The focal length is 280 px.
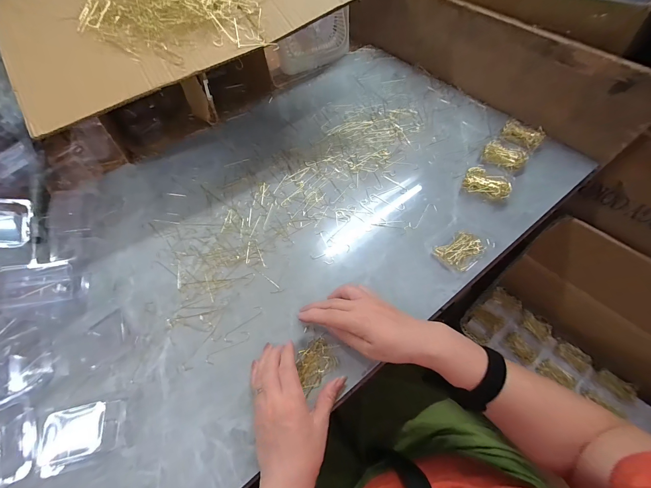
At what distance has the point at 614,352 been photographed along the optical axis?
2.116ft

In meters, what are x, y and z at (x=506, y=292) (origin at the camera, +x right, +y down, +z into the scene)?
(0.490, 0.132, 0.769)

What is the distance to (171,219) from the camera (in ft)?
1.653

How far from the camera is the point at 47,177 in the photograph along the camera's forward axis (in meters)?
0.559

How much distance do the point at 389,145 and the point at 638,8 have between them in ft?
1.230

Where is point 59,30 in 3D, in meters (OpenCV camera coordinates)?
(-0.400, -0.321, 0.428)

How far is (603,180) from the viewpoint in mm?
565

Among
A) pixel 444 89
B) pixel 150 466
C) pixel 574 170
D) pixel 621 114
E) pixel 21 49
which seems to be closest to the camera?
pixel 150 466

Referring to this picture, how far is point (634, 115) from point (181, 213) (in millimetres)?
759

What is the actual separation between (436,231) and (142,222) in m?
0.503

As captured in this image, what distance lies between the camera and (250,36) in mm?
436

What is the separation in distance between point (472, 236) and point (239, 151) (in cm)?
47.3

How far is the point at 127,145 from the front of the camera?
0.600 meters

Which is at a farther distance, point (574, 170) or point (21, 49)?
point (574, 170)

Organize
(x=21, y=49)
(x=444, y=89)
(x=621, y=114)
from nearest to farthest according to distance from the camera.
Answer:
(x=21, y=49), (x=621, y=114), (x=444, y=89)

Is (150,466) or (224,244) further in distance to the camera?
(224,244)

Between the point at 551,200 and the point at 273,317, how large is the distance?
491mm

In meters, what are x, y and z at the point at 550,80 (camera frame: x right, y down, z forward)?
(0.414, -0.302, 0.525)

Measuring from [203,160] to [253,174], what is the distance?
12.3 centimetres

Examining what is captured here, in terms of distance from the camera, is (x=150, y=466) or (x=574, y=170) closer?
(x=150, y=466)

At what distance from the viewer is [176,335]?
399mm

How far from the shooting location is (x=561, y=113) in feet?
1.793

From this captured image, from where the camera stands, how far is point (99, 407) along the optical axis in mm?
359
